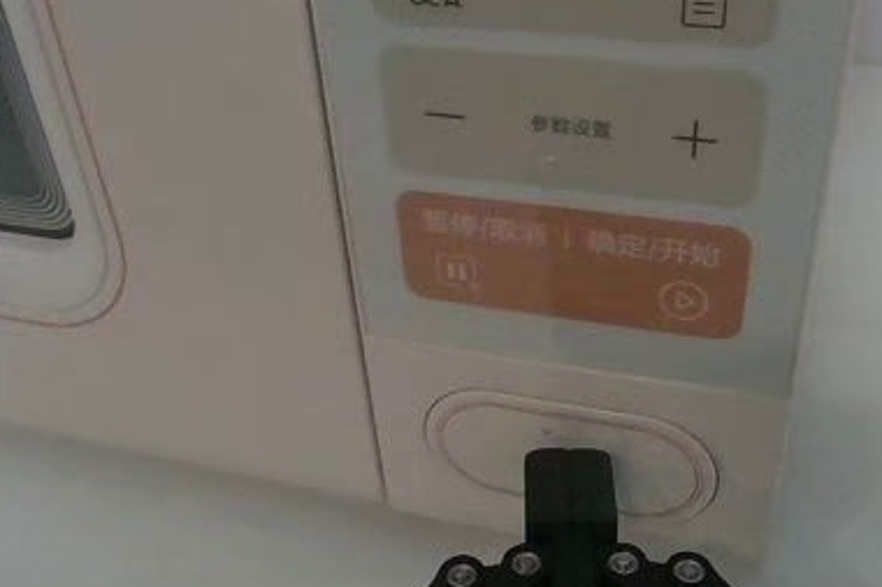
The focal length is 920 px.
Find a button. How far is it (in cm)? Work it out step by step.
Pixel: (551, 124)
Edges: (389, 113), (759, 140)
Size in the image = √((759 - 389)² + (140 - 113)²) = 371 px
True size ≈ 5.8 cm
Depth = focal length × true size / size in the image = 920 × 5.8 / 371 = 14.4 cm
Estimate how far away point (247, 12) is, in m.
0.14
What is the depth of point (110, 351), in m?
0.20
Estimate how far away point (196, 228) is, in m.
0.17
